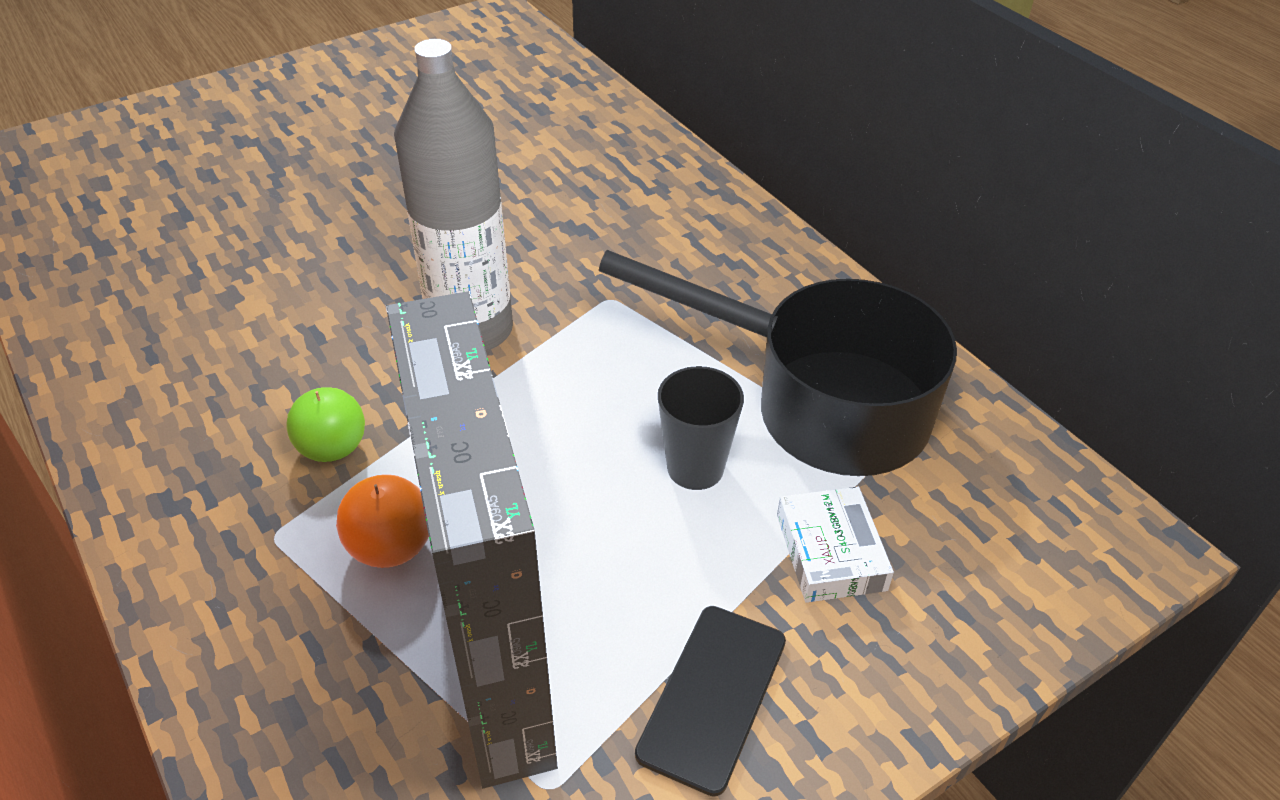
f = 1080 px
> Let me know the depth of the spot at pixel <454, 389>. Roughly is fine.
66cm
> Measure the bottle seen at <454, 192> to the box seen at <477, 534>, straight line. Roughly is fine.
46cm
> I want to know how far the box seen at <477, 534> is from the camera. Roughly is fine.
58cm
> Say the depth of the bottle seen at <454, 192>. Roughly is fine.
96cm
